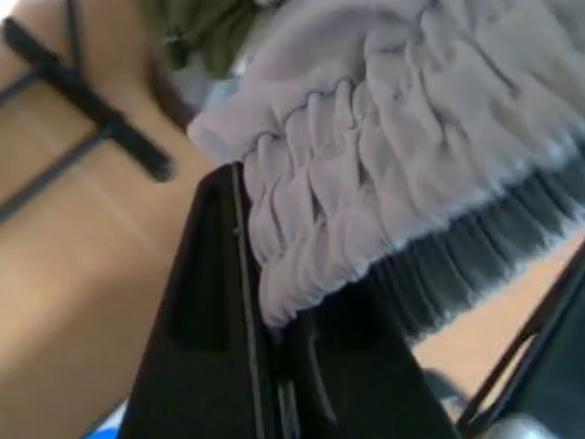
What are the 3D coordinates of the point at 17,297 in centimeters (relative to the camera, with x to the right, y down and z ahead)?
(-37.3, 10.7, 70.8)

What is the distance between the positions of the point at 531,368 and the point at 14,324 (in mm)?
622

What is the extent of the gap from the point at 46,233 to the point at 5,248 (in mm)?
59

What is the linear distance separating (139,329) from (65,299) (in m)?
0.112

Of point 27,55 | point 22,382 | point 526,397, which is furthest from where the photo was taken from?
point 27,55

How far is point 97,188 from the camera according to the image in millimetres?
796

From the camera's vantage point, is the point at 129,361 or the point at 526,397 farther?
the point at 129,361

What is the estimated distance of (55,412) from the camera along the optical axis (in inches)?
26.55

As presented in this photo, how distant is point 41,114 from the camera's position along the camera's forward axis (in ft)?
2.663

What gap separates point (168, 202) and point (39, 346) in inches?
10.81

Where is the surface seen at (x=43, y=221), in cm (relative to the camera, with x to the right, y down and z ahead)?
(-36.0, 0.2, 75.7)

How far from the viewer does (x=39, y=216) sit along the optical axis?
0.757 m

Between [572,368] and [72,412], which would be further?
[72,412]

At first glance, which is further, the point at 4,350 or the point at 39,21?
the point at 39,21

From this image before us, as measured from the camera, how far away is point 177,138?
2.837ft

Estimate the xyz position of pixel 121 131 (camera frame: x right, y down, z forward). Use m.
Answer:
(-0.267, -0.139, 0.829)

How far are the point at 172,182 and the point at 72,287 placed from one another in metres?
0.219

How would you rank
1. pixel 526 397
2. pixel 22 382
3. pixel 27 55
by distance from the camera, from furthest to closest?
pixel 27 55, pixel 22 382, pixel 526 397

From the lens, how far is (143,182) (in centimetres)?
82.1

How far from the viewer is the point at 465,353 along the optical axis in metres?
0.913

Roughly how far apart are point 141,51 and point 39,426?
0.601 metres

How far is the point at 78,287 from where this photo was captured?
0.739 meters

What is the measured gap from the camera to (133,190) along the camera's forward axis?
81.1cm
